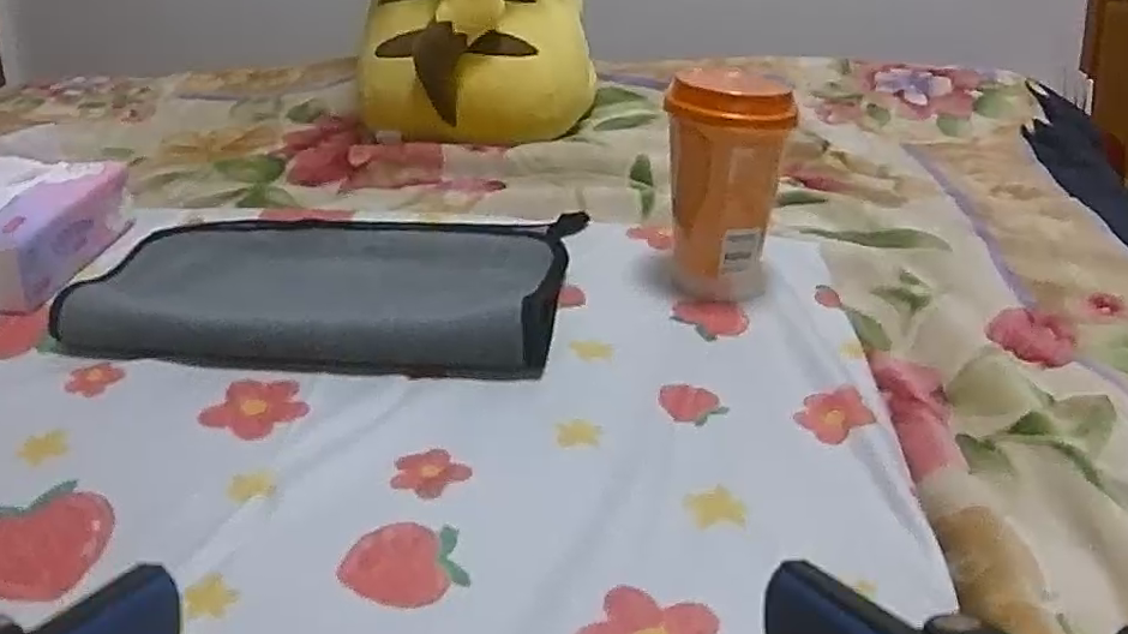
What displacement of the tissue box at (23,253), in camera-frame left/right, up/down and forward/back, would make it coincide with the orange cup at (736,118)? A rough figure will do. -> Right by 449 mm / up by 67 mm / back by 53 mm
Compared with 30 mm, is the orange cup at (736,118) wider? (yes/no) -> Yes
